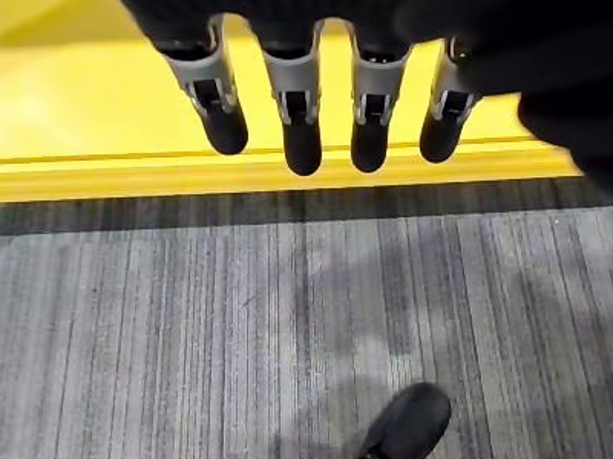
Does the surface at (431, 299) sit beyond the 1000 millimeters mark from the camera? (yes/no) no
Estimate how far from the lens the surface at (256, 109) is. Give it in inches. 18.3
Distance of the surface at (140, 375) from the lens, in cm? 57.9
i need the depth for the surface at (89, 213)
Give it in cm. 65.8
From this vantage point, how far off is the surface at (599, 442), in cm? 51.6
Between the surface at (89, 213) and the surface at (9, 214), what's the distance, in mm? 105
